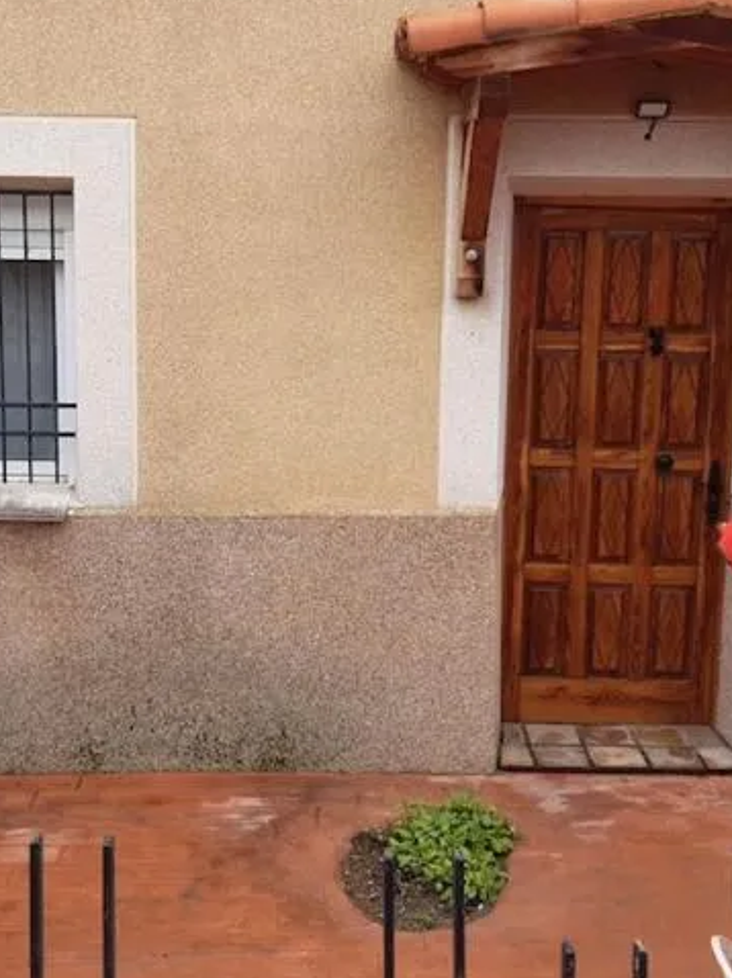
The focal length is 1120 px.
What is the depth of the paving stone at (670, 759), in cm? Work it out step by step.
Edges: (646, 759), (701, 759)
Actual size ≈ 25.2 cm
Size in the image = 701 − 646 = 55 px
Distance = focal length × actual size / size in the image = 1120 × 25.2 / 55 = 513.2 cm
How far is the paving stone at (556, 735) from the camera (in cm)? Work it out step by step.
Edges: (527, 735), (578, 734)
Actual size ≈ 24.8 cm
Size in the image = √((578 − 527)² + (735 − 734)²) = 51 px
Distance = focal length × actual size / size in the image = 1120 × 24.8 / 51 = 544.6 cm
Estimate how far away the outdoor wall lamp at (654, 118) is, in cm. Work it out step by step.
Edges: (648, 97), (648, 141)
Actual size ≈ 18.1 cm
Size in the image = 141 − 97 = 44 px
Distance = focal length × actual size / size in the image = 1120 × 18.1 / 44 = 460.7 cm
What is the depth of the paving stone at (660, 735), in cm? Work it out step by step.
Edges: (639, 741), (688, 742)
Actual size ≈ 23.2 cm
Size in the image = √((688 − 639)² + (742 − 741)²) = 49 px
Distance = focal length × actual size / size in the image = 1120 × 23.2 / 49 = 530.3 cm
